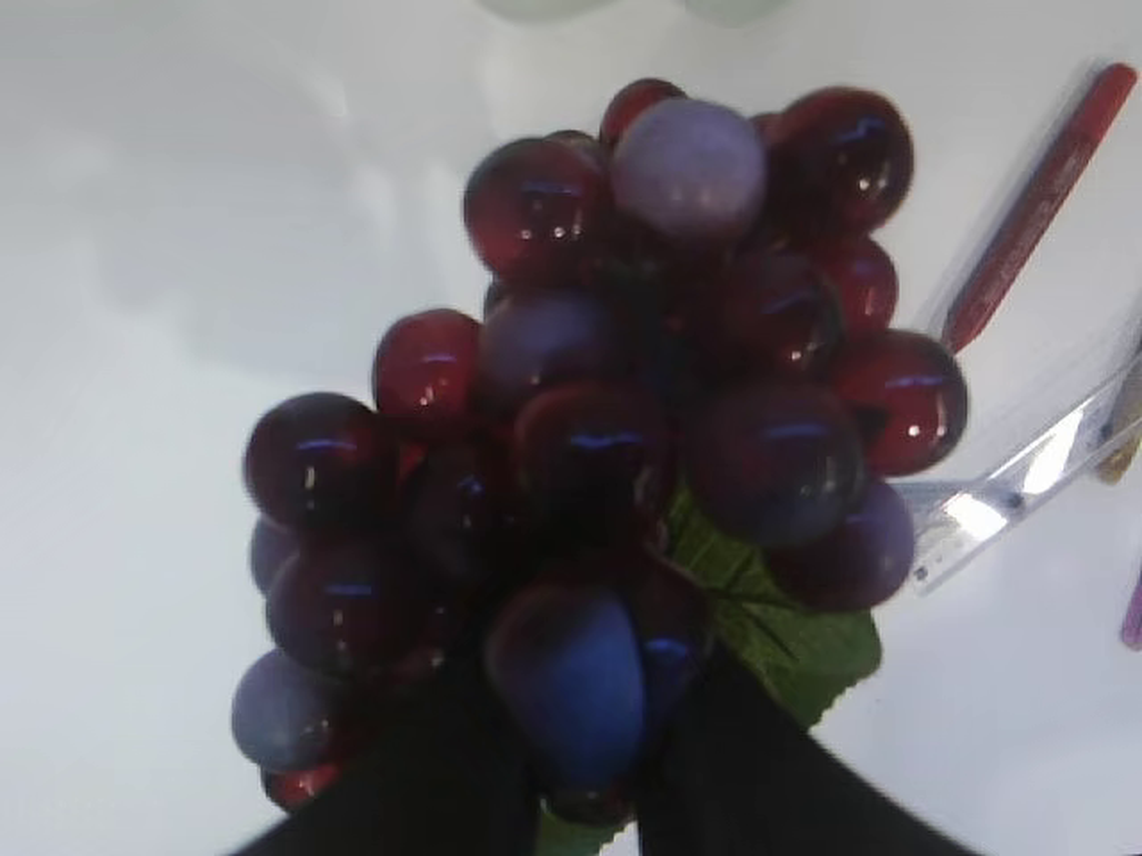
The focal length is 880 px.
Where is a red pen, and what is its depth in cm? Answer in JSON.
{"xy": [1044, 198], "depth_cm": 34.2}
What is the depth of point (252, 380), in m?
0.291
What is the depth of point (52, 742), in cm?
29.6
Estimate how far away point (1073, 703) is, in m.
0.405
